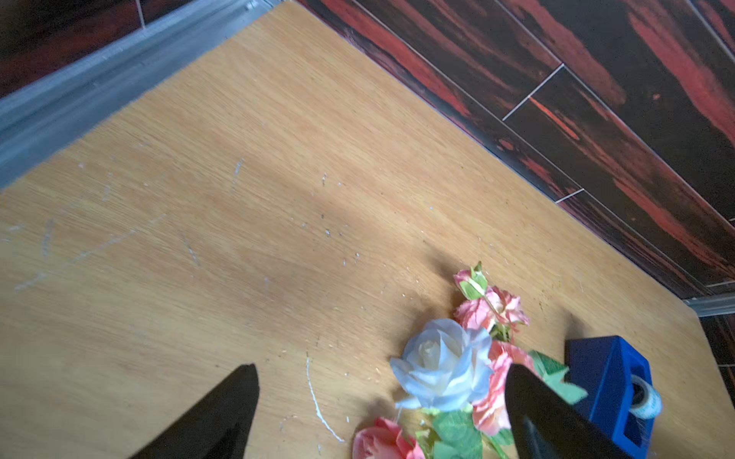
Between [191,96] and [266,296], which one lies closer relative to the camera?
[266,296]

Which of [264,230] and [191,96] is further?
[191,96]

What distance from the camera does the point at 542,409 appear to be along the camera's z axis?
2.55 inches

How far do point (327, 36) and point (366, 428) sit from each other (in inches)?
19.23

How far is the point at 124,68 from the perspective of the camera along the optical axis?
27.4 cm

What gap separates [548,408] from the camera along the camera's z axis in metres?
0.063

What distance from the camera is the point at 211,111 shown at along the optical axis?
26.7cm

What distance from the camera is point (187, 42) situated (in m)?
0.310

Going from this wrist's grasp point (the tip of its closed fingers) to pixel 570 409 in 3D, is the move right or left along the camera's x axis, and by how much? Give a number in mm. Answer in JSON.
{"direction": "right", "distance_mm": 46}

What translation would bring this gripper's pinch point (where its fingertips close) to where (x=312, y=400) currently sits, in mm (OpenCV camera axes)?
(-50, 74, 108)

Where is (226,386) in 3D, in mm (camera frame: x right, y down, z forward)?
(-45, 44, 78)

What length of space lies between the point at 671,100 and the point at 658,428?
1.512 ft

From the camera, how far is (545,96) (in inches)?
16.40

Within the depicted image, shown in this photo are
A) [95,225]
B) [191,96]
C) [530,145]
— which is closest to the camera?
[95,225]

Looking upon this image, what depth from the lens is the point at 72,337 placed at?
160 millimetres

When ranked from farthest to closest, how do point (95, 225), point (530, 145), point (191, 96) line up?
point (530, 145), point (191, 96), point (95, 225)

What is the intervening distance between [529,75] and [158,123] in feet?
1.613

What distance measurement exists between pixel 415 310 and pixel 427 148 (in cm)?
24.2

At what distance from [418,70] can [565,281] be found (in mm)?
422

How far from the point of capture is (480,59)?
409 mm

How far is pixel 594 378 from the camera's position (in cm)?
31.4

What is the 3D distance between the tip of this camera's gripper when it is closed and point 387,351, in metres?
0.162

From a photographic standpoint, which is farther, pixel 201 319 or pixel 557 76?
pixel 557 76

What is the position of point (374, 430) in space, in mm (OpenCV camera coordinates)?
(0, 153, 211)

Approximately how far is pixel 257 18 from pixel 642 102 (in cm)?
57.0

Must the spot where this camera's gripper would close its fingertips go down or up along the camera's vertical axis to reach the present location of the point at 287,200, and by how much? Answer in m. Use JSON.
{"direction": "up", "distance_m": 0.081}

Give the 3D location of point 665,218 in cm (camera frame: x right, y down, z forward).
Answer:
(57.5, -2.5, 50.7)
